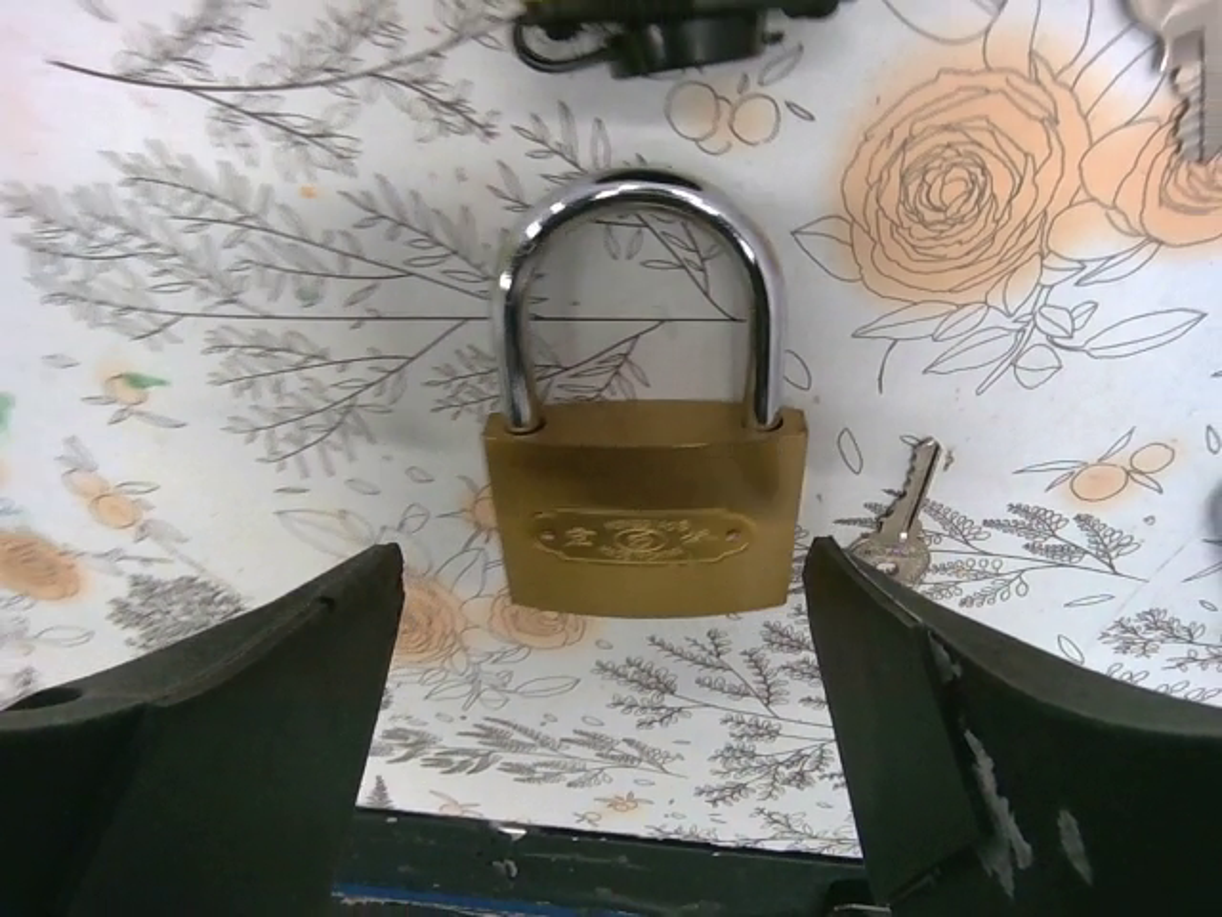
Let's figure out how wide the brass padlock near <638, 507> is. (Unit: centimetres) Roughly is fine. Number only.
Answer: 6
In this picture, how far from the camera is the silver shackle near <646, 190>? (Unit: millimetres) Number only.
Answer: 131
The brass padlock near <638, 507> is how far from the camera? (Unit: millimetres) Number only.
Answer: 159
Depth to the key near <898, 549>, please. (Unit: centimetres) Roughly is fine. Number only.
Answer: 18
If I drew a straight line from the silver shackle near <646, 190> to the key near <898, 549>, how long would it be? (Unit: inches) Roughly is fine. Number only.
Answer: 4
